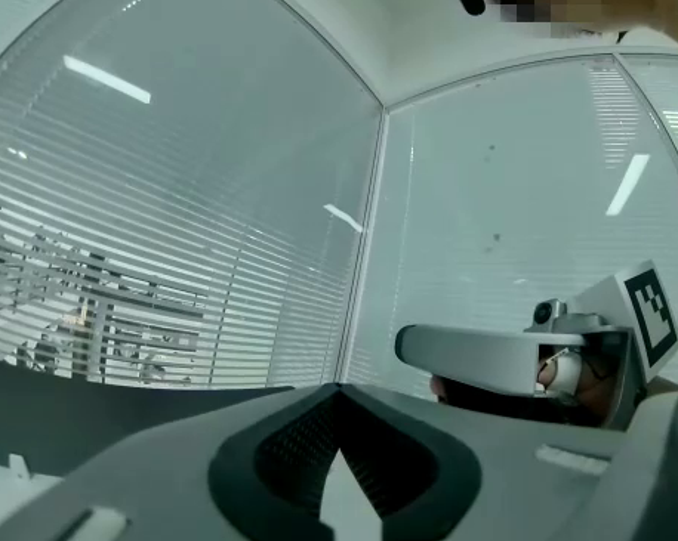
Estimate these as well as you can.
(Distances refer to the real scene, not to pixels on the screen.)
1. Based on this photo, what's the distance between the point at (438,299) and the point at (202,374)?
About 718 mm apart.
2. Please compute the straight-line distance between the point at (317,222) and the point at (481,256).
Around 558 mm, point to point.
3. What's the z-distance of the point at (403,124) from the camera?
1054 mm or so.
